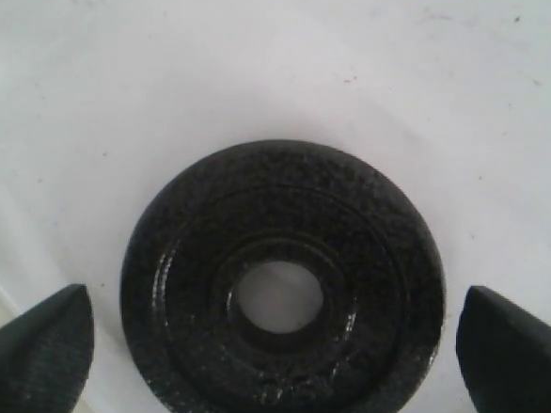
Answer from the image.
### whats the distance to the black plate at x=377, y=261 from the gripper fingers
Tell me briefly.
Estimated at 3.1 centimetres.

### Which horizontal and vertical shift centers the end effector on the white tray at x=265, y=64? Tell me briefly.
It needs 0.4 centimetres to the left and 6.0 centimetres up.

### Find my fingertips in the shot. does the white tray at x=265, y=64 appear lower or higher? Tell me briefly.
The white tray at x=265, y=64 is higher in the shot.

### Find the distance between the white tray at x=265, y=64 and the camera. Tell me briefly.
It's 13.6 centimetres away.

